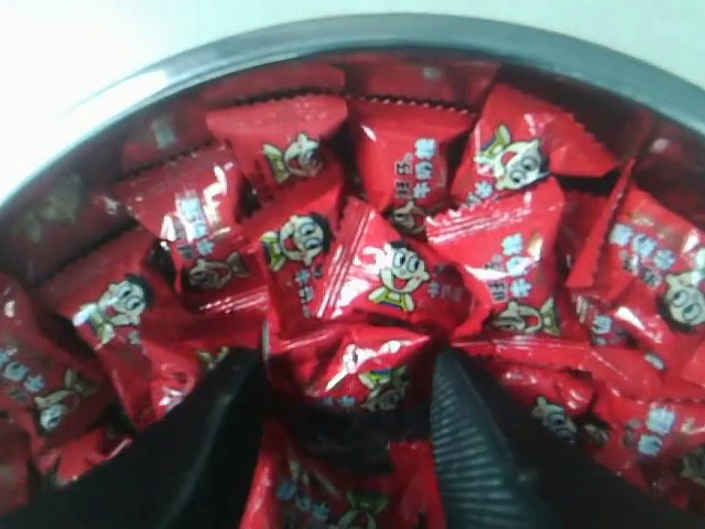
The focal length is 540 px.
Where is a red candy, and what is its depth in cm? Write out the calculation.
Location: (402, 157)
Edges: (395, 225), (413, 104)
Span in the image = √((413 − 395)² + (225 − 104)²) = 122 px
Actual span ≈ 2.8 cm
Depth = focal length × actual span / span in the image = 540 × 2.8 / 122 = 12.4 cm
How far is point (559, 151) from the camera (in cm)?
11.2
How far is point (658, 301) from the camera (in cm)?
10.7
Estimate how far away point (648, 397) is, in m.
0.11
